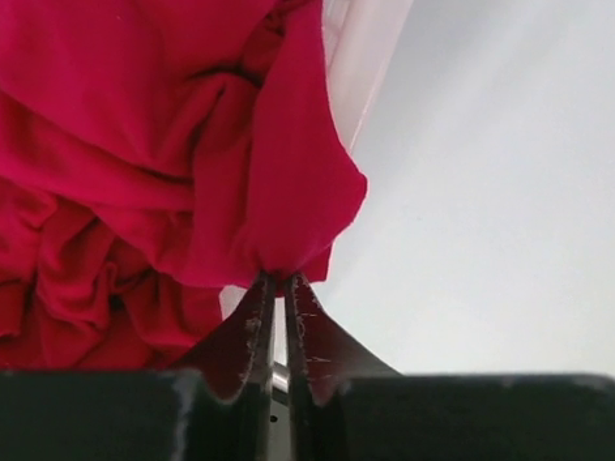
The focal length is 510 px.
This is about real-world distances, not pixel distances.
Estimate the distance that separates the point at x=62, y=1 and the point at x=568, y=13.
0.201 meters
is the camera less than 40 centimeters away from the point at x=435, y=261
Yes
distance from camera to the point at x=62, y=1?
0.119 meters
